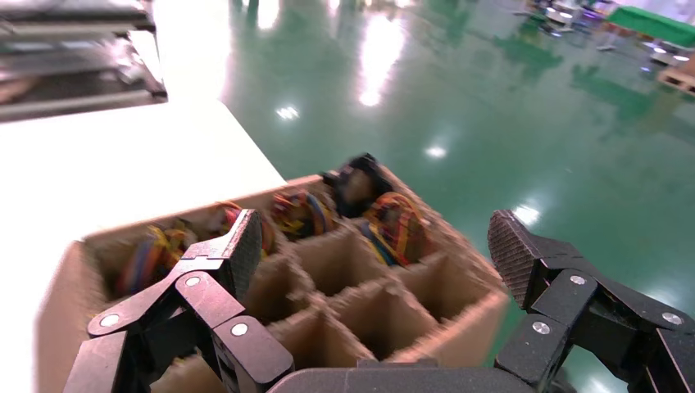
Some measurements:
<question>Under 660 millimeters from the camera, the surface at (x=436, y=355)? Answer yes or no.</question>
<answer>yes</answer>
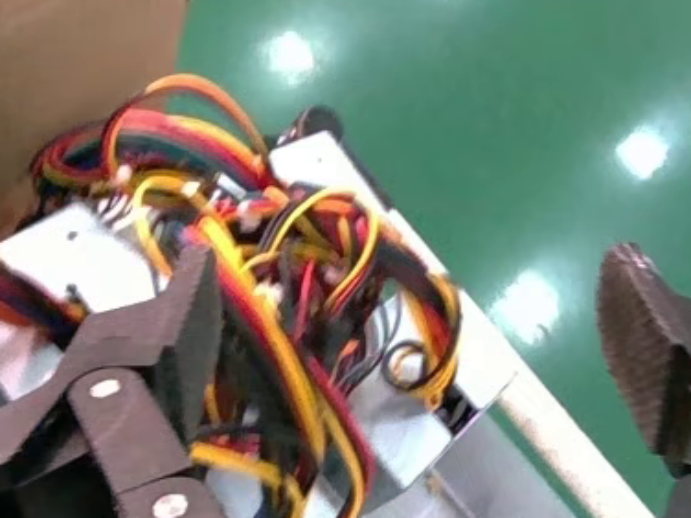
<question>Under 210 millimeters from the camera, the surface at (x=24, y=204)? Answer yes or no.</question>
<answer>no</answer>
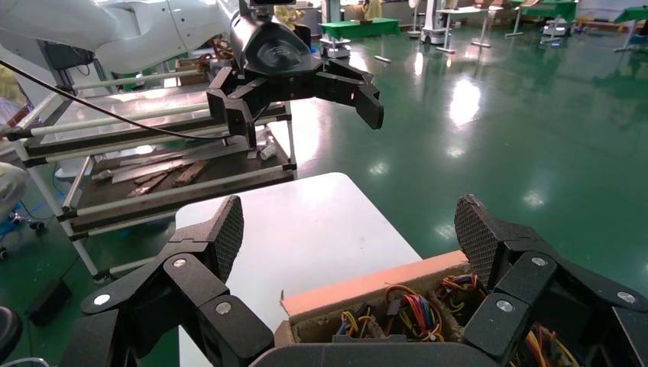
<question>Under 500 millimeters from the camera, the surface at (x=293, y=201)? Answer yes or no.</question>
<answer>no</answer>
